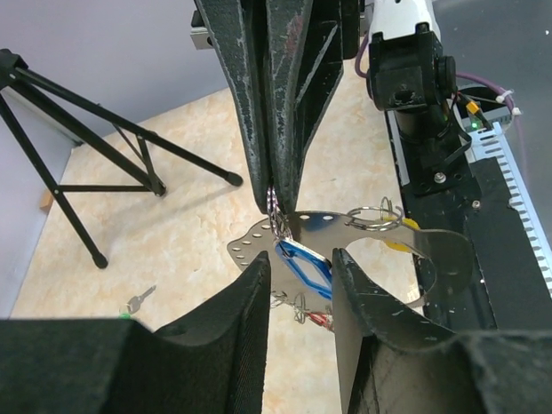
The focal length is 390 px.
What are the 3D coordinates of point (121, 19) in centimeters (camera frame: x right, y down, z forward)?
(-27.3, -33.1, 69.6)

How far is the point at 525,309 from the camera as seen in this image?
343 millimetres

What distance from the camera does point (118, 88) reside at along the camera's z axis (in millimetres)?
822

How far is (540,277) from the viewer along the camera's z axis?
0.35m

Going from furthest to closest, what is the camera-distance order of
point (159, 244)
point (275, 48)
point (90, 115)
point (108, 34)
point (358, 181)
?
point (90, 115) > point (108, 34) > point (159, 244) > point (358, 181) > point (275, 48)

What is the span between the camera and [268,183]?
0.14 metres

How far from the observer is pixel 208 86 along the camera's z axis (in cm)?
80.3

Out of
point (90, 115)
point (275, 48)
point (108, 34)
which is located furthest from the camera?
point (90, 115)

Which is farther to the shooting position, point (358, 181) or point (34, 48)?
point (34, 48)

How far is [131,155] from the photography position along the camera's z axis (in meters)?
0.79

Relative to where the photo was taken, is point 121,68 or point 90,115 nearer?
point 121,68

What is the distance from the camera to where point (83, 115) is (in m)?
0.89

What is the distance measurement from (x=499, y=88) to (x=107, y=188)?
577 mm

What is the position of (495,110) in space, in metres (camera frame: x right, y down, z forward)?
(0.273, -0.120, 0.457)

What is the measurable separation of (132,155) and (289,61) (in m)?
0.73

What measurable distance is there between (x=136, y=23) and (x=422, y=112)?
0.55m

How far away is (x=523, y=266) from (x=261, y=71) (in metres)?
0.36

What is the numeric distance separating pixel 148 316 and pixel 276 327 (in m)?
0.21

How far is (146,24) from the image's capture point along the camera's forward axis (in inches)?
27.68

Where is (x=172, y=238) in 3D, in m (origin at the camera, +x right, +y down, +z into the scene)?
(-0.162, 0.050, 0.616)

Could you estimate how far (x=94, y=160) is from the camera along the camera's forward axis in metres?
0.85

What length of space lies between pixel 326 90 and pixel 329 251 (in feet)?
0.23
